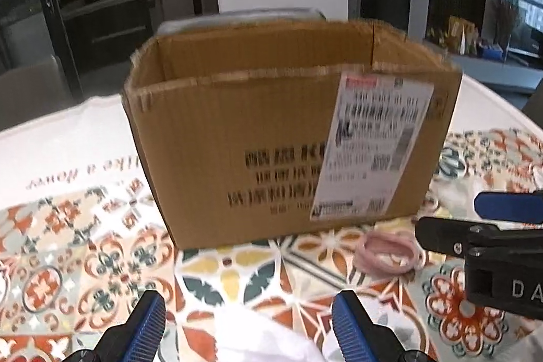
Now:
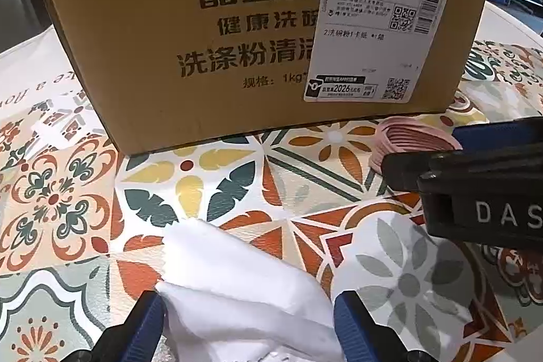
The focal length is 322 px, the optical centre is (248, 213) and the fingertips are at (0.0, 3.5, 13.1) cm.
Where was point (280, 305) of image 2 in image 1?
[292, 356]
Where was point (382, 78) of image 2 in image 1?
[365, 201]
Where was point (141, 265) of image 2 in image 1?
[200, 330]
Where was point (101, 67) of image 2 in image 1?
[173, 196]
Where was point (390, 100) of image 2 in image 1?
[371, 214]
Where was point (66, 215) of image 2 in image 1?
[137, 291]
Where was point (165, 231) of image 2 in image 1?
[215, 309]
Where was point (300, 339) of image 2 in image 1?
out of view
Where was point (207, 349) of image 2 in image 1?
out of view
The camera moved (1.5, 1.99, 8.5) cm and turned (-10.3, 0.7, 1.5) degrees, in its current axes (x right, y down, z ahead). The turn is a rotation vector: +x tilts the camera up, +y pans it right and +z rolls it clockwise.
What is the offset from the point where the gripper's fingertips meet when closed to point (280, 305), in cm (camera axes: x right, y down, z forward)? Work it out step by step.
Match in image 1: (292, 356)
Lens distortion: too large to triangulate
Estimated depth ≈ 12.2 cm
Right of the camera = (x − centre x) × depth / focal length = (280 − 248) × 12.2 / 322 = 1.2 cm
Down from the camera = (y − centre y) × depth / focal length = (305 − 213) × 12.2 / 322 = 3.5 cm
From the fingertips = (right, down, depth) − fingertips = (1.2, 3.5, 12.2) − (0.0, 3.5, 13.1) = (1.2, 0.0, -0.9) cm
Between the fingers? yes
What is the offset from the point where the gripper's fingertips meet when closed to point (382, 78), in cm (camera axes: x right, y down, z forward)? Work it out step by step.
Match in image 1: (365, 201)
Lens distortion: too large to triangulate
Estimated depth ≈ 16.2 cm
Right of the camera ≈ 7.7 cm
Down from the camera ≈ -7.8 cm
From the fingertips = (right, down, depth) − fingertips = (7.7, -7.8, 16.2) − (0.0, 3.5, 13.1) = (7.7, -11.3, 3.1) cm
Between the fingers? no
